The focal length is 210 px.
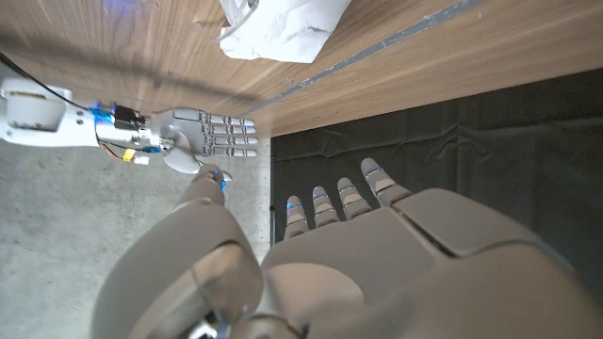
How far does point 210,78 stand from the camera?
0.431 metres

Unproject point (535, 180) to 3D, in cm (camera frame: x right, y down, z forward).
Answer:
(38.2, 0.8, 33.6)

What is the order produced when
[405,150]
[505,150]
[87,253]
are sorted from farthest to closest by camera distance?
[87,253] → [405,150] → [505,150]

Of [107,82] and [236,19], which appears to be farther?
[107,82]

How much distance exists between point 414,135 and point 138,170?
0.948 meters

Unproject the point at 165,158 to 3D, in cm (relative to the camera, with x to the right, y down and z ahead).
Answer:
(-23.9, -2.8, 38.1)

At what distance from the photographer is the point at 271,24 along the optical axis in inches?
9.15

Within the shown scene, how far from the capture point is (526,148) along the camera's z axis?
13.63 inches

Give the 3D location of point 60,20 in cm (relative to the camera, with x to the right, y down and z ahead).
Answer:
(-32.2, -19.4, 28.6)

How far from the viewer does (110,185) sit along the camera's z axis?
77.1cm

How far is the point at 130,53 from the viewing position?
1.175 ft

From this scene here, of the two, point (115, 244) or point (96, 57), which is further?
point (115, 244)

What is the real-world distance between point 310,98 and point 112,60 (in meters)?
0.388

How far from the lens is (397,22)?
248 mm

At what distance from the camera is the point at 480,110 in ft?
1.295

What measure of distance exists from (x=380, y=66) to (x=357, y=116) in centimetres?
25.6

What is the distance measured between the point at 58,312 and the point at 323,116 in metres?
1.070

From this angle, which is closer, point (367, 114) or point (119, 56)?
point (119, 56)

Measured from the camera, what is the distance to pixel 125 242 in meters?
0.799

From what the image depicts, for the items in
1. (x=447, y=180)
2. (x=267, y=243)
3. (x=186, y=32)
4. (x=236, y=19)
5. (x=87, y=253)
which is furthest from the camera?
(x=267, y=243)

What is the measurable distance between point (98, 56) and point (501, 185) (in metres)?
0.748

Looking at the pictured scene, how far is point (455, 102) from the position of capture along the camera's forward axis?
0.429 m

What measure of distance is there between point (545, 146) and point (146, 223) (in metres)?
1.128
